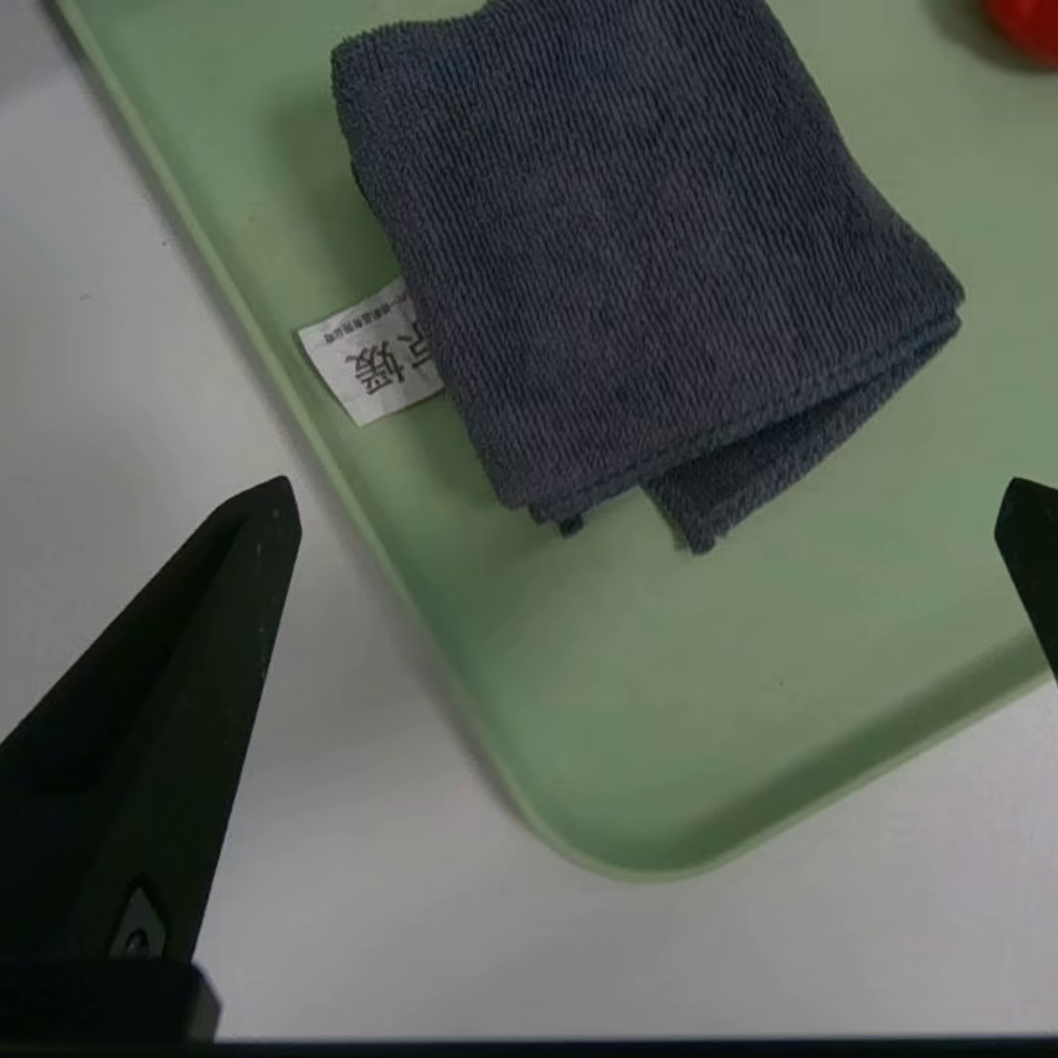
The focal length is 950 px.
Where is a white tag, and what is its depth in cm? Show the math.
Position in the image: (375, 357)
Edges: (349, 308), (400, 410)
Size in the image = √((400 - 349)² + (410 - 308)²) = 114 px
True size ≈ 2.5 cm
Distance from the camera = focal length × true size / size in the image = 950 × 2.5 / 114 = 20.8 cm
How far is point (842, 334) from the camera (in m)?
0.178
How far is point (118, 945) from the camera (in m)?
0.072
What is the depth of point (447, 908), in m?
0.225
